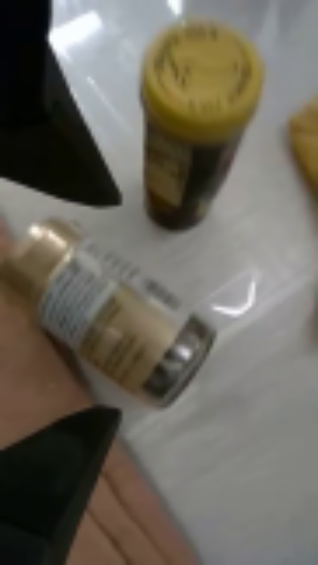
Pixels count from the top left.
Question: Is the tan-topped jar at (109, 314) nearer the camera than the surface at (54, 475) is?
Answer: no

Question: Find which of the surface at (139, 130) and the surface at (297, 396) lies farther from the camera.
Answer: the surface at (139, 130)

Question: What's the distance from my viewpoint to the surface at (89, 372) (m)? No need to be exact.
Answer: about 0.19m

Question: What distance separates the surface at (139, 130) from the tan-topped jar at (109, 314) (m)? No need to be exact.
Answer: about 0.17m

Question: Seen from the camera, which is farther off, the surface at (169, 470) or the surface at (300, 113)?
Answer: the surface at (300, 113)

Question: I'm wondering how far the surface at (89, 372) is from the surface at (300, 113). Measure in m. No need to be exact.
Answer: about 0.25m

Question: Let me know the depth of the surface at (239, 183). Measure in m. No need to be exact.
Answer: about 0.22m

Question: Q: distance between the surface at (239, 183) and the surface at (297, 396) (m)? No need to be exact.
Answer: about 0.16m

